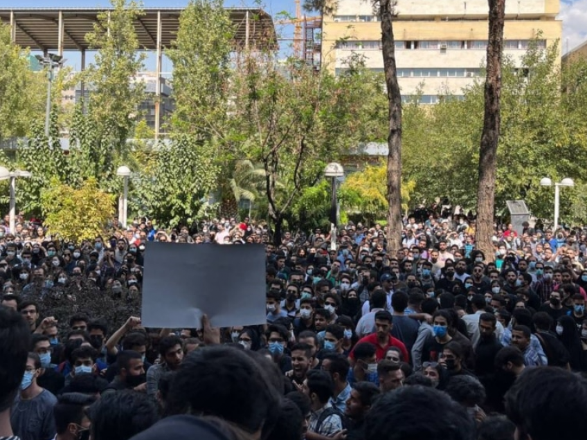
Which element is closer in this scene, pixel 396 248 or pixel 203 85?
pixel 396 248

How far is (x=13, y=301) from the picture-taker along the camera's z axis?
31.4ft

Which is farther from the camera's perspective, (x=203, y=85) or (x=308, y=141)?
(x=203, y=85)

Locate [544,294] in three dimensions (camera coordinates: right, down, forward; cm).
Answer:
(434, 129, 1478)

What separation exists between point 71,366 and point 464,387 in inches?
134

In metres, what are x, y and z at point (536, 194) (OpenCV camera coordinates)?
(10.39, -1.08, 36.47)

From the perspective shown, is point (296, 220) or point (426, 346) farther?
point (296, 220)

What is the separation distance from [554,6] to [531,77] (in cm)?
3789

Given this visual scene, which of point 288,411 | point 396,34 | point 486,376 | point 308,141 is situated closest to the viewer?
point 288,411

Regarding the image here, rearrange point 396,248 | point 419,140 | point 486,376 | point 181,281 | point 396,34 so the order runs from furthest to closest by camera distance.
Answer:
point 396,34
point 419,140
point 396,248
point 486,376
point 181,281

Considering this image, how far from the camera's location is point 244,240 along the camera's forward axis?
85.0 ft

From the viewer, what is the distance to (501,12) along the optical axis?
17.3 metres

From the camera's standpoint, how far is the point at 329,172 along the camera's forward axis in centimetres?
2273

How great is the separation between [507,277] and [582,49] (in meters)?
70.0

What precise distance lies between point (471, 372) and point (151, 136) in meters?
42.4

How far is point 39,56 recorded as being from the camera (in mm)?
34344

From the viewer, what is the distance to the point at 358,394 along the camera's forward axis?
5492 millimetres

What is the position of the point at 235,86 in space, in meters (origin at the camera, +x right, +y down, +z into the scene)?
(-1.67, -3.87, 24.67)

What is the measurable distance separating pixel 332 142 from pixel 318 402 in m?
18.4

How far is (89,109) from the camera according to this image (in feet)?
146

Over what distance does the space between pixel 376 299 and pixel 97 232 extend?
15.3 metres

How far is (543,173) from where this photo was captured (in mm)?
36312

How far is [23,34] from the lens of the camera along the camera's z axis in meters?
63.2
